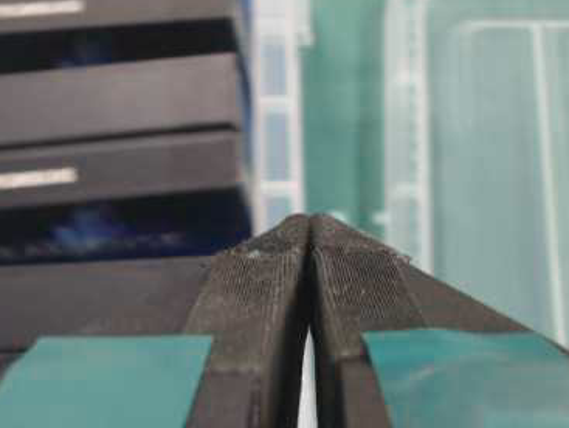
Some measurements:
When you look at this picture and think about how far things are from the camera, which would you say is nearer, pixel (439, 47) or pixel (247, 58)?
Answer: pixel (247, 58)
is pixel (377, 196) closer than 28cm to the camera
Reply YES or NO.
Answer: NO
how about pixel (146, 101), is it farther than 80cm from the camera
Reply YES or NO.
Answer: NO
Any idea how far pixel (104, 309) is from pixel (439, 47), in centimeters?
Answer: around 24cm
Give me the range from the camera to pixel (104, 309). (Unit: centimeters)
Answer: around 33cm
